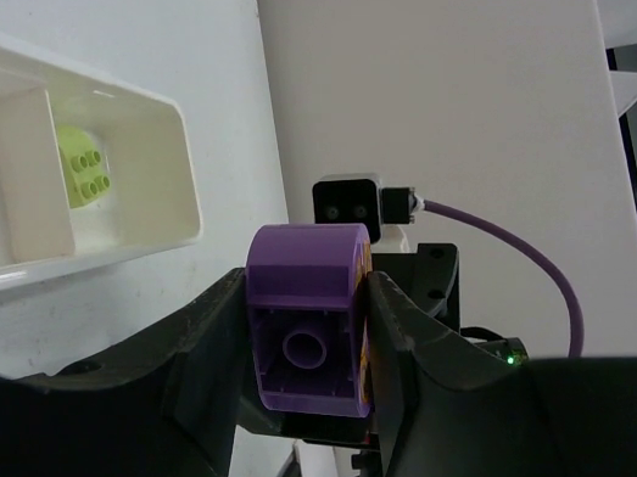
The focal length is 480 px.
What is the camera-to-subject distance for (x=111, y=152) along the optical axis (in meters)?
0.339

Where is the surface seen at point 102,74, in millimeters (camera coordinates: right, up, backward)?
(-113, 86, -249)

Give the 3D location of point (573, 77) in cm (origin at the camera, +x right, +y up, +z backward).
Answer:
(40.5, 25.6, -73.2)

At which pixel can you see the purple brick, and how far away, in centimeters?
[307, 336], 14.4 centimeters

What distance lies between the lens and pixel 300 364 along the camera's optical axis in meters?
0.137

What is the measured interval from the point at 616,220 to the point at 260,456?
626mm

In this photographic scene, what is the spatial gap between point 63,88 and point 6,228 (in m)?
0.077

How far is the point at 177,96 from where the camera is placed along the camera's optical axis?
0.460 metres

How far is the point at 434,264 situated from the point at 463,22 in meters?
0.669

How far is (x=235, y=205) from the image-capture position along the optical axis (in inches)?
22.28

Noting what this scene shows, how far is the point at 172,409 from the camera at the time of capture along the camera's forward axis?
6.8 centimetres

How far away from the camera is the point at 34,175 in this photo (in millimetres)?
240

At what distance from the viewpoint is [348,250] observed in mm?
133

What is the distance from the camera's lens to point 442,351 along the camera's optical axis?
3.25 inches

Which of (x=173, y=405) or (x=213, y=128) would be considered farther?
(x=213, y=128)

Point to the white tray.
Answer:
[179, 178]

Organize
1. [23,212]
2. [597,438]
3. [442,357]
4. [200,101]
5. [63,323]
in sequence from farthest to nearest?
[200,101]
[63,323]
[23,212]
[442,357]
[597,438]

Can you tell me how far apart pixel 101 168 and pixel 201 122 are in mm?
223

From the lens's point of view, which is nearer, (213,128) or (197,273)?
(197,273)
